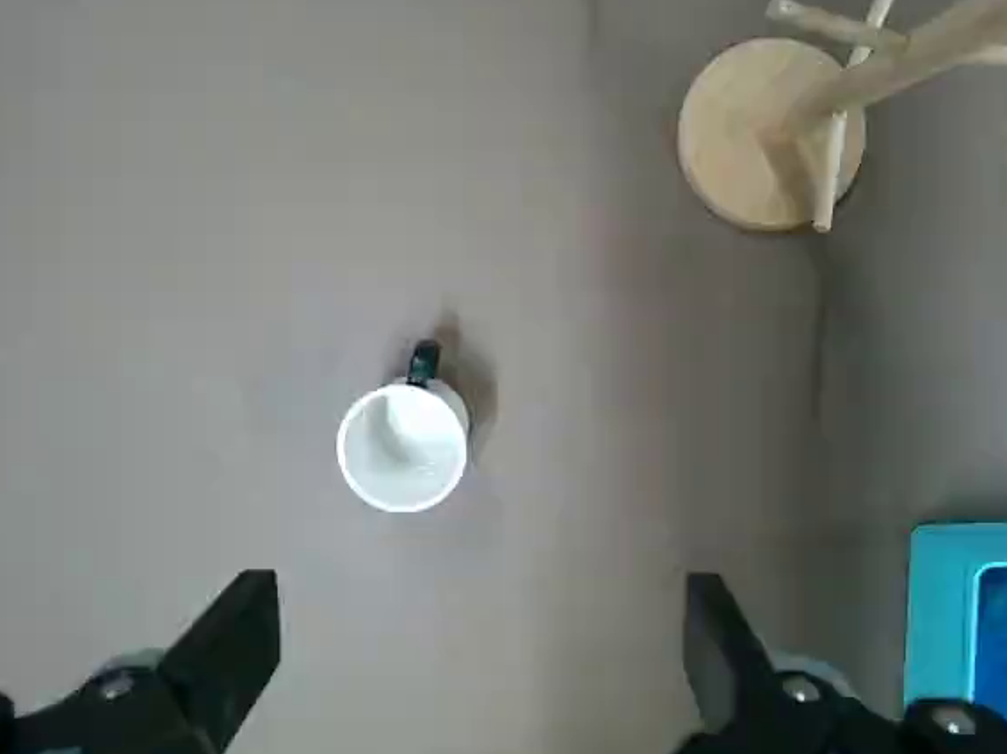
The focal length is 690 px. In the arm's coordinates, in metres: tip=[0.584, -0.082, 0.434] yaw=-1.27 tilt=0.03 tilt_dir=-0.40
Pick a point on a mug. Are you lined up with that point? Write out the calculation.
Mug: at (402, 445)
Where the gripper would land: (510, 366)
Offset right in the image ~ -0.093 m
Offset up in the image ~ -0.069 m
Image right, in the arm's axes = (cos(yaw), sin(yaw)) = (cos(-1.27), sin(-1.27)) = (0.296, -0.955)
Image up, in the arm's axes = (-sin(yaw), cos(yaw)) = (0.955, 0.296)
Move = offset right * image right + offset up * image up = -0.093 * (0.296, -0.955) + (-0.069) * (0.955, 0.296) = (-0.093, 0.068) m
Target = tip + move = (0.584, -0.082) + (-0.093, 0.068) = (0.491, -0.014) m
Distance to move = sqrt((-0.093)**2 + 0.068**2) = 0.115 m
Lined up (within 0.02 m)? 0.115 >= 0.02, so no
